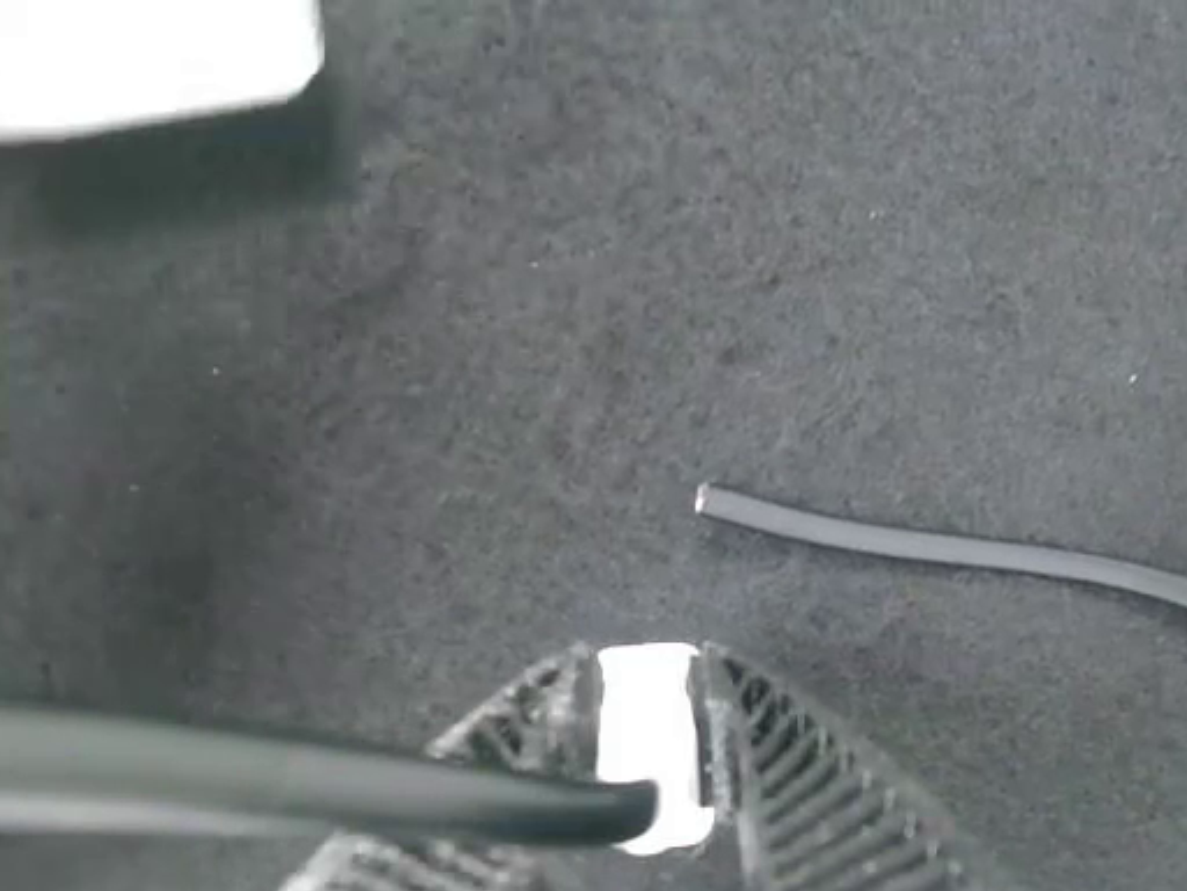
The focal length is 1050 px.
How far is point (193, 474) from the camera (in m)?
0.156
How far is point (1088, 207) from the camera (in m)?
0.175
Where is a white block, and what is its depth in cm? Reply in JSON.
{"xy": [151, 63], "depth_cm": 15.3}
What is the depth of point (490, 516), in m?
0.161
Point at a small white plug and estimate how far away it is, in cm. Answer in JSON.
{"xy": [647, 748], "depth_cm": 11.8}
